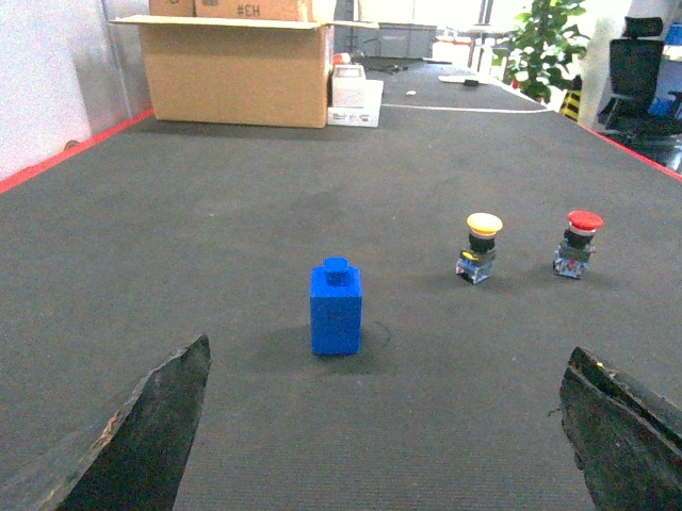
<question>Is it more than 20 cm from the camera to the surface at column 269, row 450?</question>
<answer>yes</answer>
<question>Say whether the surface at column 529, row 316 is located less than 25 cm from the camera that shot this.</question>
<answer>no</answer>
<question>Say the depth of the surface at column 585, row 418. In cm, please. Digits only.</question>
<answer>9.0</answer>
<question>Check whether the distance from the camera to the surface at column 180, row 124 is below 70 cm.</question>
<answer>no</answer>
